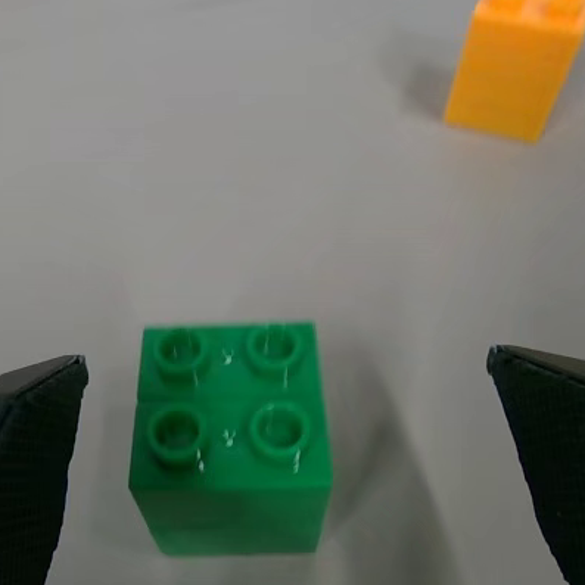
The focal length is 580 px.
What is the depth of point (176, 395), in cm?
10.4
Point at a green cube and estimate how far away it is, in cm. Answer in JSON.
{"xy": [232, 436], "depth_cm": 9.9}
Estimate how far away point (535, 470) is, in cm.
8.6
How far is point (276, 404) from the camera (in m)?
0.10
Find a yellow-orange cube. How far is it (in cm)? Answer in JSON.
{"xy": [517, 62], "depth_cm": 17.1}
